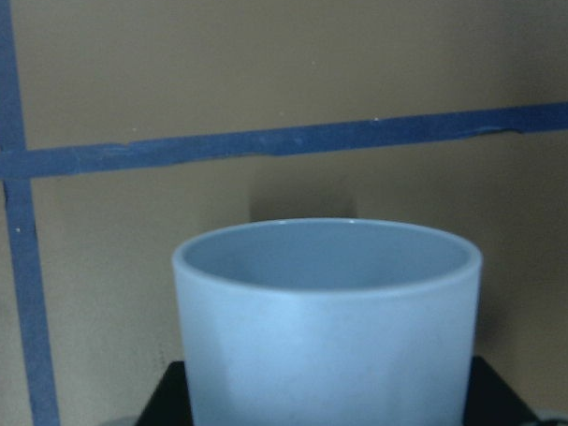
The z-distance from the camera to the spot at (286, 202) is 6.3 in.
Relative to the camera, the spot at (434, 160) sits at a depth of 6.3 in.
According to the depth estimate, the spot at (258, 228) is 5.9 in from the camera.
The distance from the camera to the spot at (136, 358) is 6.4 in.
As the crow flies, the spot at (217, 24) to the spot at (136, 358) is 4.9 in.
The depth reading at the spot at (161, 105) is 6.1 in.
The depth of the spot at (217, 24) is 6.1 in.
